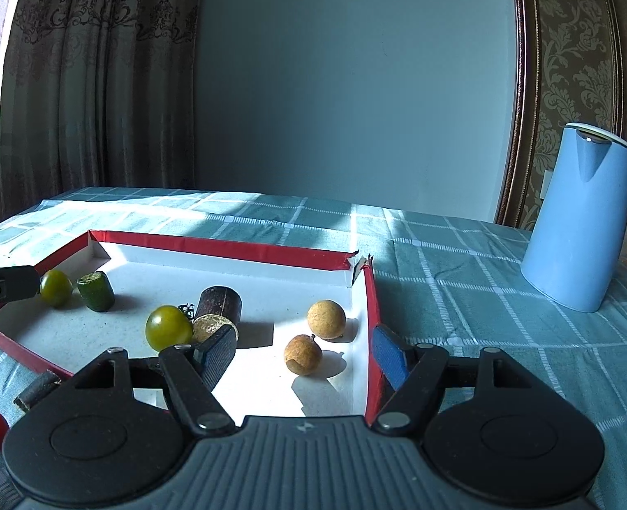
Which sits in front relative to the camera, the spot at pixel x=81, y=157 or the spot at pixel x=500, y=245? The spot at pixel x=500, y=245.
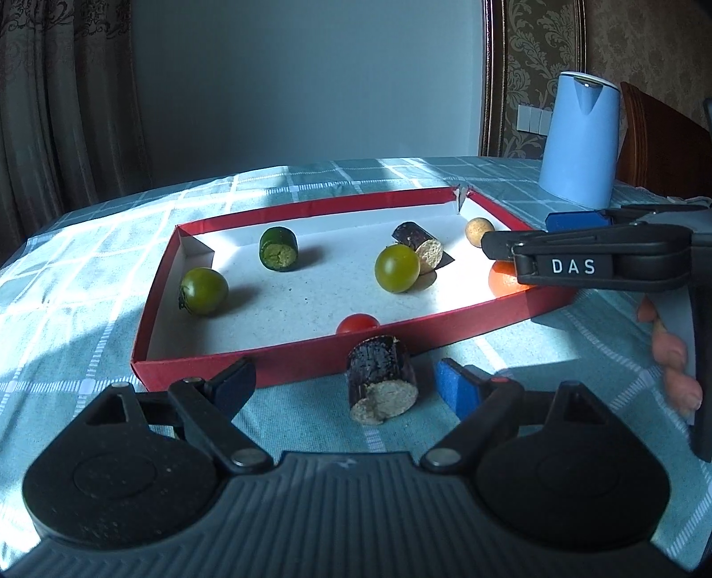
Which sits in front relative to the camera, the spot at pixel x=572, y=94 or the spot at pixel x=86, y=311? The spot at pixel x=86, y=311.
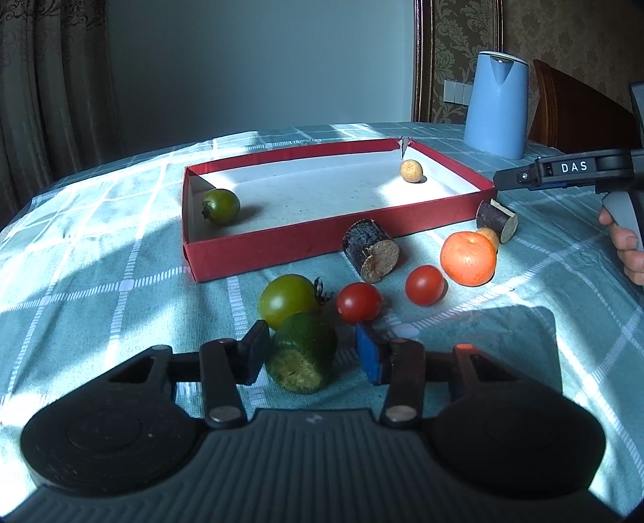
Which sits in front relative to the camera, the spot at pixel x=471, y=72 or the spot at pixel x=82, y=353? The spot at pixel x=82, y=353.
